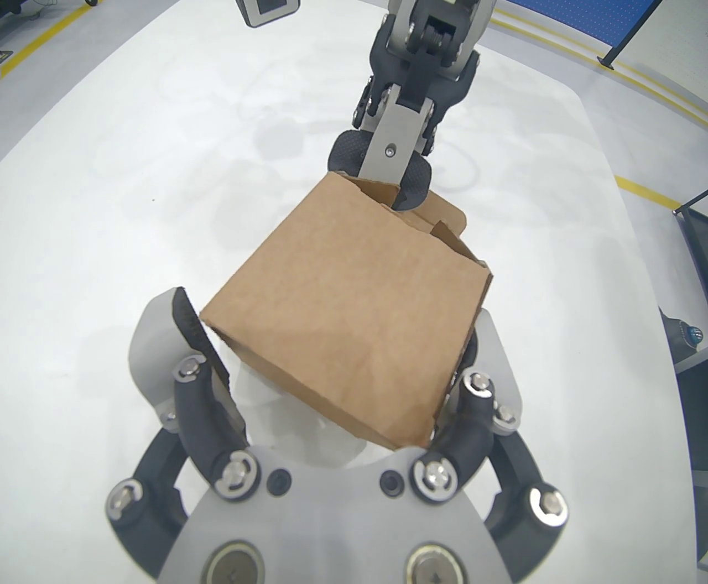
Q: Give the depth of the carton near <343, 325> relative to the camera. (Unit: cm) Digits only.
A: 8.6
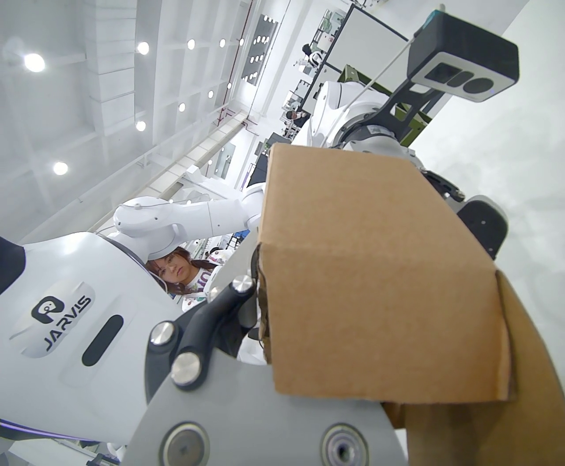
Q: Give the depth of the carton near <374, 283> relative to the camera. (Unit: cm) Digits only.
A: 6.0
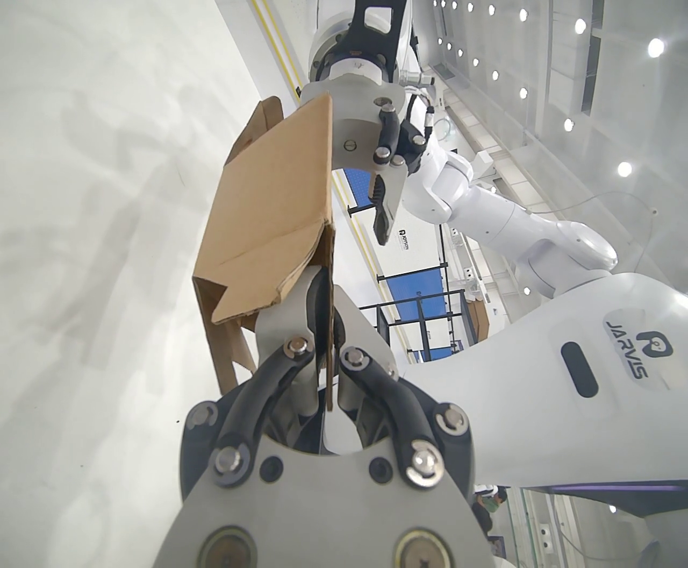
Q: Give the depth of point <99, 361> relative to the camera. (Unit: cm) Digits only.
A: 18.2
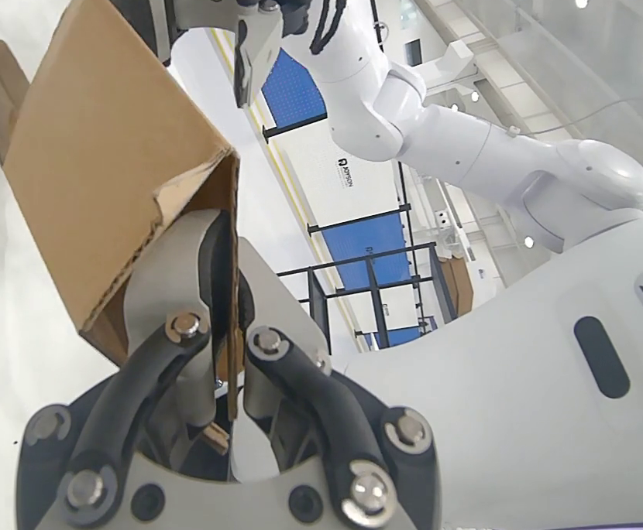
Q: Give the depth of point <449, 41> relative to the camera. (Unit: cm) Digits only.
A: 561.6
